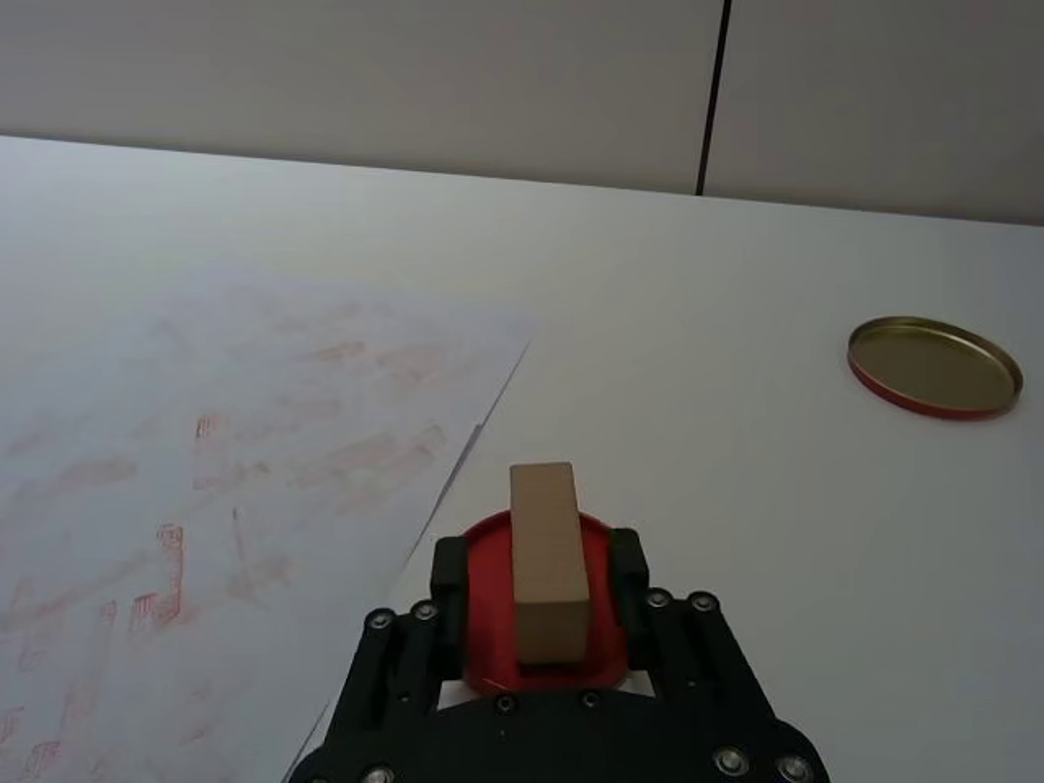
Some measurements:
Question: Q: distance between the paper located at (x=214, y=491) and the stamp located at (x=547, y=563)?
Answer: ~14.7 cm

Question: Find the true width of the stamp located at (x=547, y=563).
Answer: ~1.8 cm

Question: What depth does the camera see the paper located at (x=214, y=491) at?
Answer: ~24.2 cm

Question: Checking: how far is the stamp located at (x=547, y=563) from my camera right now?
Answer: ~16.0 cm

